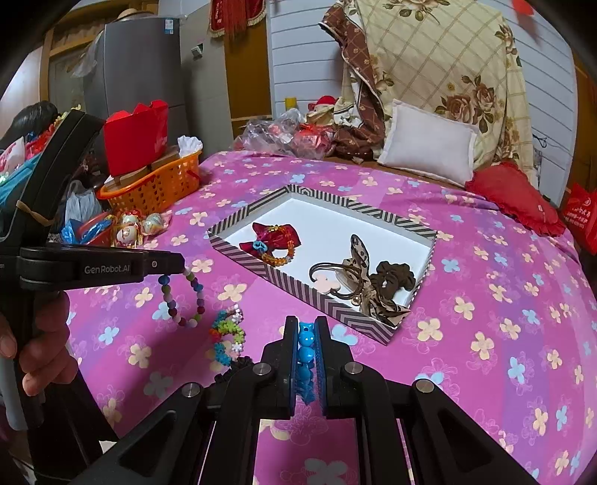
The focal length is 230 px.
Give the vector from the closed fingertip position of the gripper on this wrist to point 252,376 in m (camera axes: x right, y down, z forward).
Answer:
(-0.018, 0.003, -0.056)

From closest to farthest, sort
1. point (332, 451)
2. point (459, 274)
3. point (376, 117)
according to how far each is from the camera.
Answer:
1. point (332, 451)
2. point (459, 274)
3. point (376, 117)

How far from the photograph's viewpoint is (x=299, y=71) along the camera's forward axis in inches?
36.65

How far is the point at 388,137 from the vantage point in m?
0.83

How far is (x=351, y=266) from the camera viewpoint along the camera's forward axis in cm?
30.2

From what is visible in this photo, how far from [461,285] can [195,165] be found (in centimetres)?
69.4

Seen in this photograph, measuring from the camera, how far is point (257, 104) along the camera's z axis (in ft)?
3.75

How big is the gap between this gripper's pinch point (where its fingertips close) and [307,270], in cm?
20.9

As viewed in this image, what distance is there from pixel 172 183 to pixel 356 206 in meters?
0.49

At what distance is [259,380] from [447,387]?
9.00 inches

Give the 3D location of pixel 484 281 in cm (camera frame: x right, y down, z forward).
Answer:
(31.1, 2.8, 29.6)

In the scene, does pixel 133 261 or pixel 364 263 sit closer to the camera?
pixel 133 261

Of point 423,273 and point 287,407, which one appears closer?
point 287,407

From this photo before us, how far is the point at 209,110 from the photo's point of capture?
1.29m

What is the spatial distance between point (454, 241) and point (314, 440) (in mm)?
417

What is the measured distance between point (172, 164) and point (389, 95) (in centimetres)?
95.3

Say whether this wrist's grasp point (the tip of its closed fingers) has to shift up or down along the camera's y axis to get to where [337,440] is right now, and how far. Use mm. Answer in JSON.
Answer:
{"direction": "down", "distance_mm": 124}

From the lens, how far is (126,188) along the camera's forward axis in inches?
15.71

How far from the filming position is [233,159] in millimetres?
793

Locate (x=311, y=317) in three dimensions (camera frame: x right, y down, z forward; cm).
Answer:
(1.4, 6.4, 27.4)

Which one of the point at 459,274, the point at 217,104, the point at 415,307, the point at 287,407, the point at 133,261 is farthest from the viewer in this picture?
the point at 217,104

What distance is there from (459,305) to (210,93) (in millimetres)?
1789

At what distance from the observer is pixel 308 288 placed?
263 mm

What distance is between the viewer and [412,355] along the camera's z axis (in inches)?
8.84

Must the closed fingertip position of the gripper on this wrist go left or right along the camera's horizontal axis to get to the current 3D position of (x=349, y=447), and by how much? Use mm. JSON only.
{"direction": "right", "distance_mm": 43}

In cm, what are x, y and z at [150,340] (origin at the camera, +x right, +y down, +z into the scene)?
(-20.0, 10.0, 24.8)

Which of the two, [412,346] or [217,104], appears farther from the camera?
[217,104]
